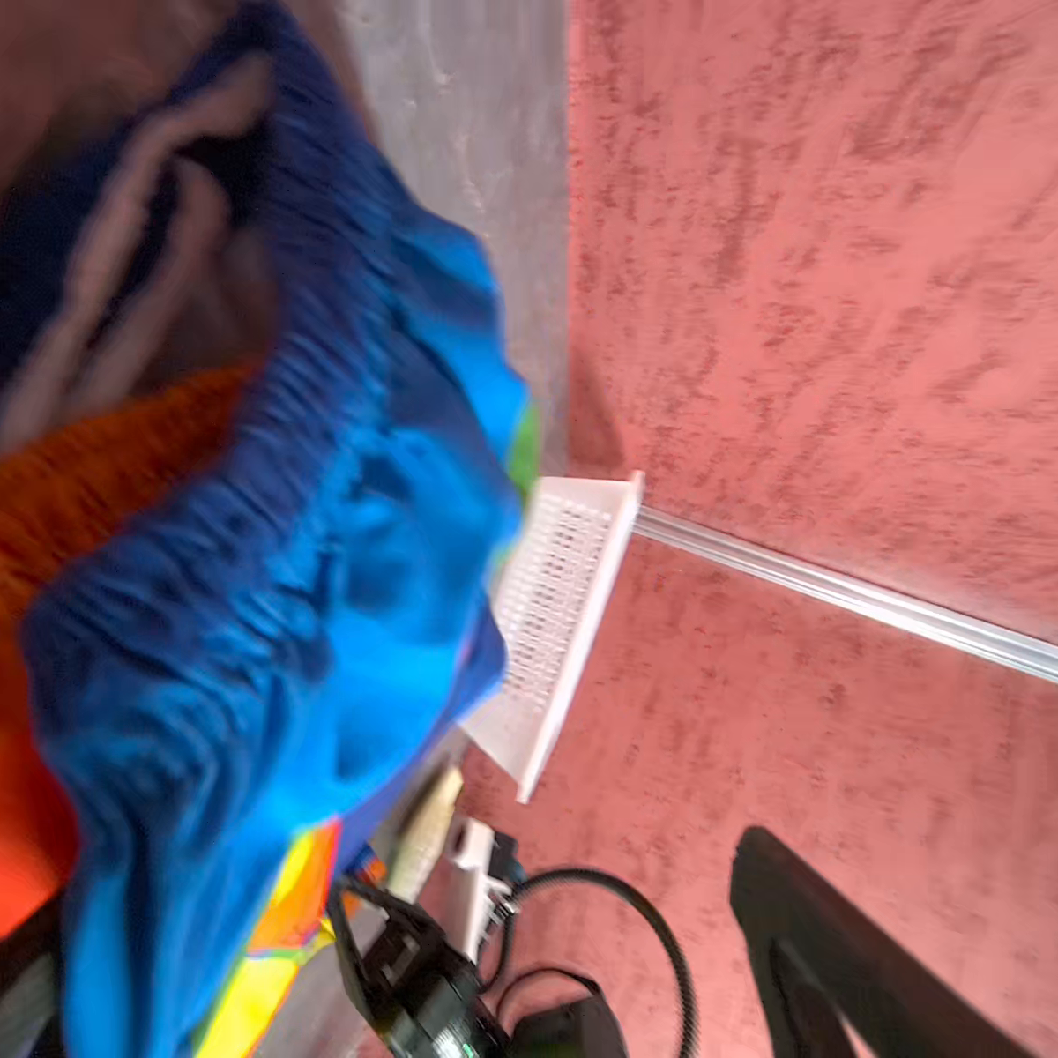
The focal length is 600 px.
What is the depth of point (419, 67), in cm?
22.6
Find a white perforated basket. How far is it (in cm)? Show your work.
Location: (567, 556)
Edges: (494, 760), (592, 479)
Size in pixels = sqrt((592 - 494)^2 + (760 - 479)^2) = 298 px
True size: about 29.3 cm
Distance from the camera = focal length * true size / size in pixels = 600 * 29.3 / 298 = 59.0 cm
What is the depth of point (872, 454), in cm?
58.7
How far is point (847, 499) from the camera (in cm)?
67.4
